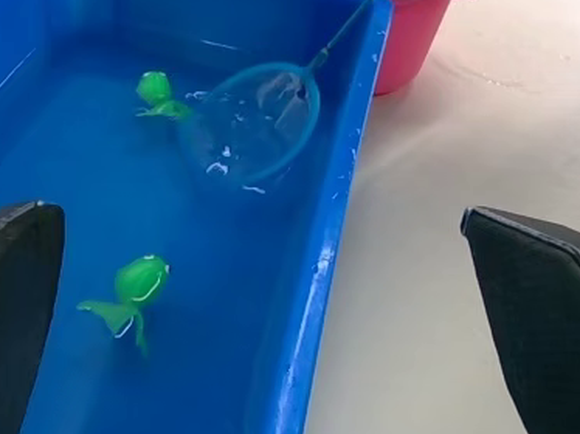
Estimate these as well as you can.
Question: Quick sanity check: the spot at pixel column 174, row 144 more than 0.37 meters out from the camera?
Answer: No.

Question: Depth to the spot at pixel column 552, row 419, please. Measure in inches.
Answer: Roughly 3.1 inches.

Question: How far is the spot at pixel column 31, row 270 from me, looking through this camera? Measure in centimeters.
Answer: Roughly 8.2 centimeters.

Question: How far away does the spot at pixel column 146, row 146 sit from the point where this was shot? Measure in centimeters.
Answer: Roughly 29.1 centimeters.

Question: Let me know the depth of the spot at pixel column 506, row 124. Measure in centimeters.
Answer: Roughly 38.2 centimeters.

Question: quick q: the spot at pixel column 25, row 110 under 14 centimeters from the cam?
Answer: No.

